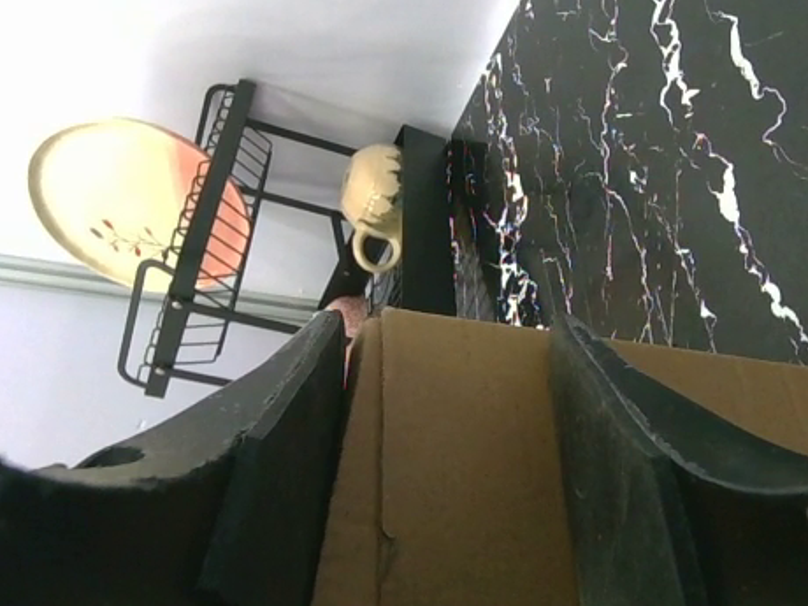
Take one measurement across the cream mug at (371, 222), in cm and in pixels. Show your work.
True size ≈ 13.4 cm
Endpoints: (371, 146), (371, 273)
Size in pixels = 273 - 146 = 127 px
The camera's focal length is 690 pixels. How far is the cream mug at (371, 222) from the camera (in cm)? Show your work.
Depth = focal length × true size / size in pixels = 690 × 13.4 / 127 = 72.8 cm
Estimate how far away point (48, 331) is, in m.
0.90
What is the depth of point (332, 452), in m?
0.12
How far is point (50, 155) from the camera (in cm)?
61.3
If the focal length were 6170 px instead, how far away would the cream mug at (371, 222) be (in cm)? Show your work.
Depth = focal length × true size / size in pixels = 6170 × 13.4 / 127 = 651.0 cm
